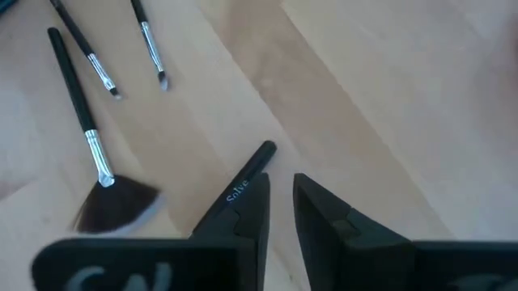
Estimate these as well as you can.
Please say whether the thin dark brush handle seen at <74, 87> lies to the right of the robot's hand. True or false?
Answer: false
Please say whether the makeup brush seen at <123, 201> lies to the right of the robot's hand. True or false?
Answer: false
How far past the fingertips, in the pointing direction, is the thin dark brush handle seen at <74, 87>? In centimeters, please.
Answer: 8.8
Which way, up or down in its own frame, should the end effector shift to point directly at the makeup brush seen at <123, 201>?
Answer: down
